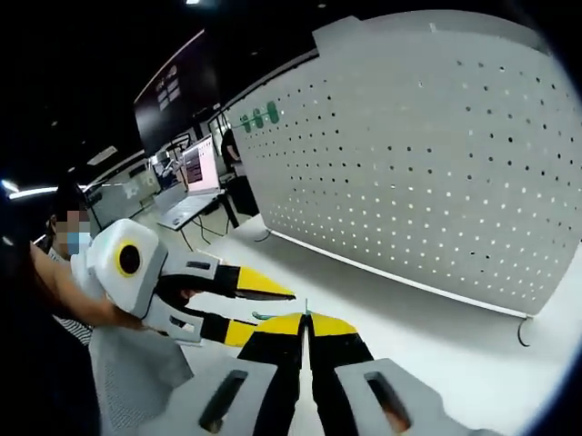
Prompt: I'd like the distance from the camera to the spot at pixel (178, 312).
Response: 121 mm

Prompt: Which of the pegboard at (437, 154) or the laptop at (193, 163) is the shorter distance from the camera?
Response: the pegboard

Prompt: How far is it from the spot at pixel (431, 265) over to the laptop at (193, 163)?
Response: 965 mm

